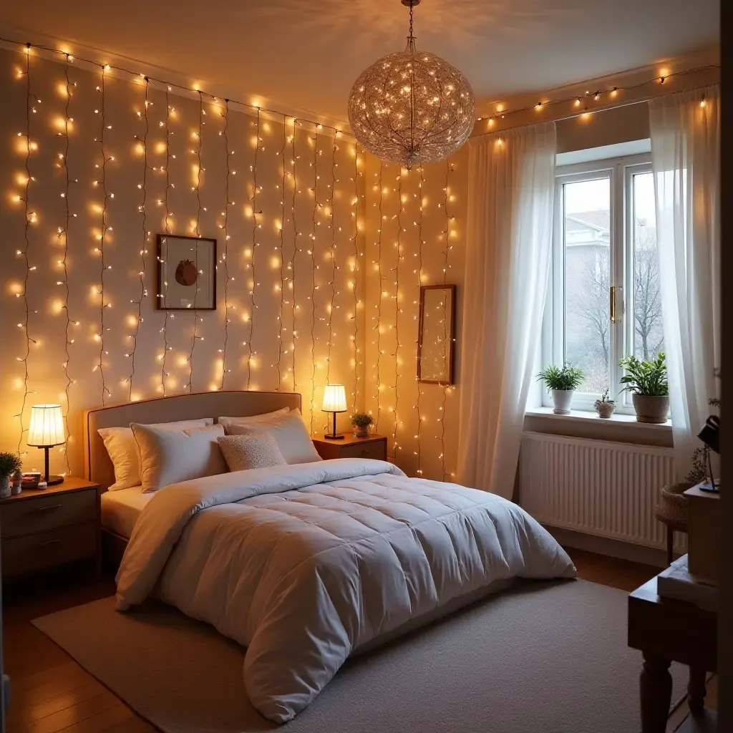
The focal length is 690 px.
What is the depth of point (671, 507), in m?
3.533
